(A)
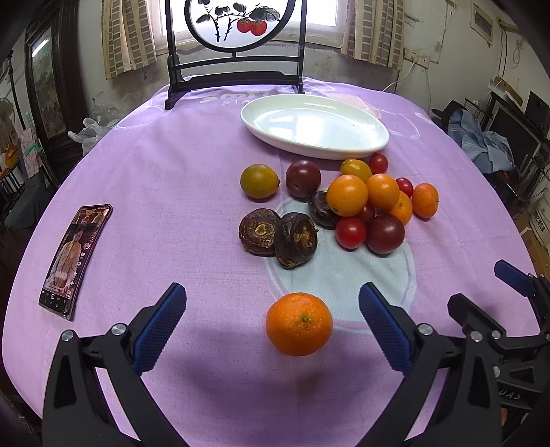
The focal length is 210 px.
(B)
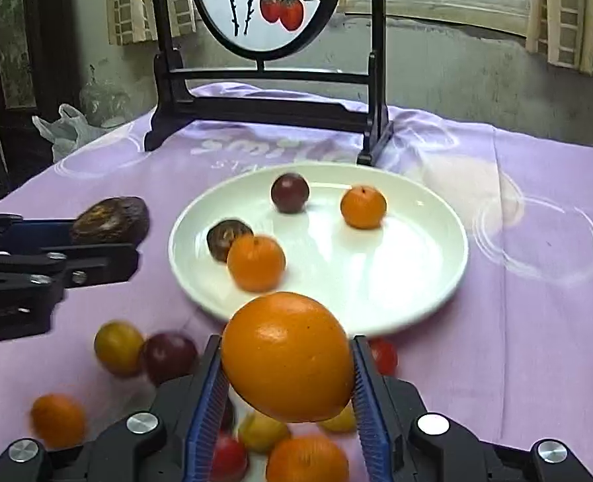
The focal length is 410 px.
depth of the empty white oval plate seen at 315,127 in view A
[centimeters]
34.5 cm
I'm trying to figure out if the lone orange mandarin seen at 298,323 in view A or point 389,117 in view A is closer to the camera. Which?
The lone orange mandarin seen at 298,323 in view A
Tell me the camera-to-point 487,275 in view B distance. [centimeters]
33.0 cm
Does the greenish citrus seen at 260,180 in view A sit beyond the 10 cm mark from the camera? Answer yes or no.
Yes
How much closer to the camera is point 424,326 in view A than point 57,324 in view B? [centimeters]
24.3 cm
